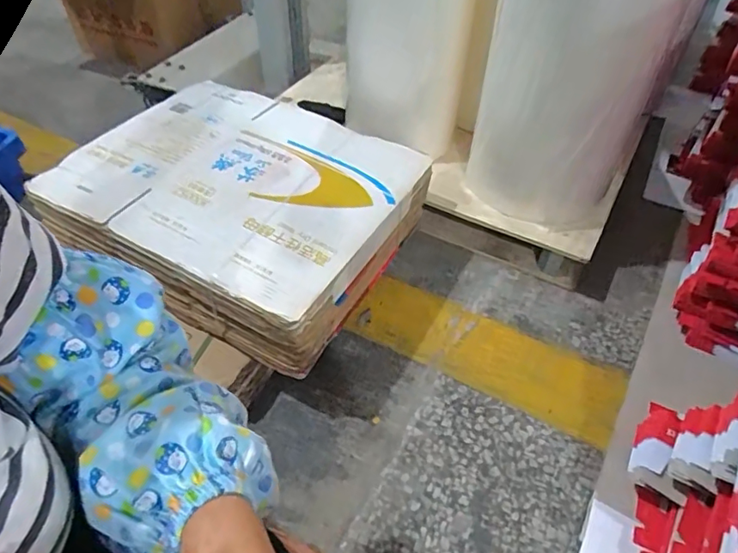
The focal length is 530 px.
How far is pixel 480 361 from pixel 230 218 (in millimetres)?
467

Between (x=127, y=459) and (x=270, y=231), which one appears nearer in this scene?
(x=127, y=459)

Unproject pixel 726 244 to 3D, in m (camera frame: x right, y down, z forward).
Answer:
(0.535, -0.048, 0.793)

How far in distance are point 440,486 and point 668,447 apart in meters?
0.314

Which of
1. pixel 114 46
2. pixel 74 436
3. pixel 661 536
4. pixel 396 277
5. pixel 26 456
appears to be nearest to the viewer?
pixel 26 456

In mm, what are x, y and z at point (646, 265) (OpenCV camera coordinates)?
(535, -21, 1022)

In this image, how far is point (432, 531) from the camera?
72.3 centimetres

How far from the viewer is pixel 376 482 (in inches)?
30.04

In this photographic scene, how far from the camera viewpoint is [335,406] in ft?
2.733

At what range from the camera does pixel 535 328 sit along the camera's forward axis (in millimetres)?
939

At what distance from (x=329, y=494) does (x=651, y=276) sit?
2.351 ft

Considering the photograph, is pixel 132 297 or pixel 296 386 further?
pixel 296 386

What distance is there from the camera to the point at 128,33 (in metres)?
1.382

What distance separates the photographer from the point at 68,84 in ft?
4.438

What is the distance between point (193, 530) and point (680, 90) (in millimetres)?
1498

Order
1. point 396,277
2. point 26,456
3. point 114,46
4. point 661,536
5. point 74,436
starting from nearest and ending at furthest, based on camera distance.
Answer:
point 26,456 → point 74,436 → point 661,536 → point 396,277 → point 114,46

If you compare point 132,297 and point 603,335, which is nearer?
point 132,297

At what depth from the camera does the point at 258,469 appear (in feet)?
1.027

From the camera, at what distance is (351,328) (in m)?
0.923

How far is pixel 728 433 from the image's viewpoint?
62.9 centimetres

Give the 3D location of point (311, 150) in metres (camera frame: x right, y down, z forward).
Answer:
(-0.097, -0.213, 0.896)

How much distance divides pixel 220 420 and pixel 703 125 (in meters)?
1.331

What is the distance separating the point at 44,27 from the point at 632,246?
1595mm
